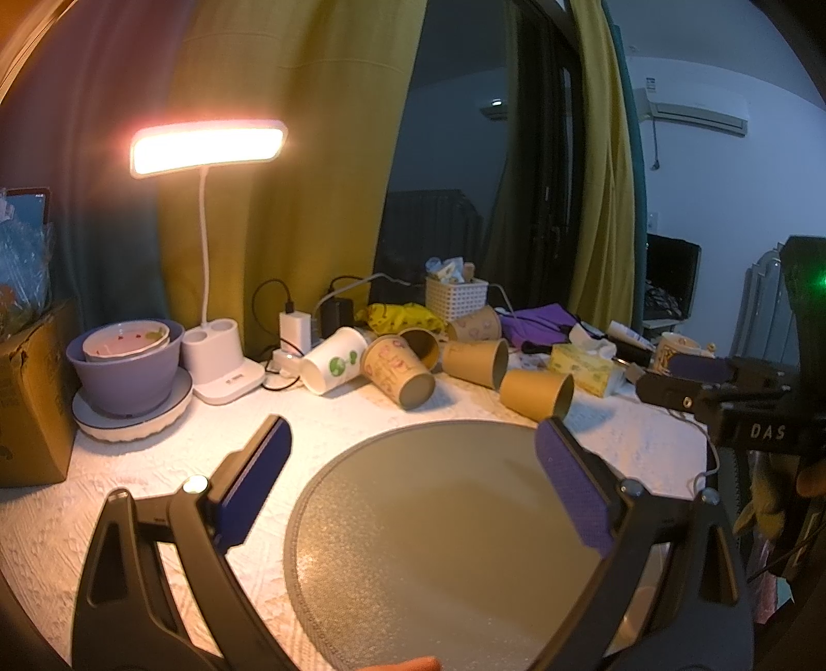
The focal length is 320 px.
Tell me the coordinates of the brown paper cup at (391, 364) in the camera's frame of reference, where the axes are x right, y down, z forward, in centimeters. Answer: (-2.4, 3.4, 38.4)
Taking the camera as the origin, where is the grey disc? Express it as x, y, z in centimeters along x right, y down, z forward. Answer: (1.7, 15.3, 20.4)
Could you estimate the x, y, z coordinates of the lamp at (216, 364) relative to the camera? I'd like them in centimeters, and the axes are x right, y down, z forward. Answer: (-25.6, 3.7, 35.9)
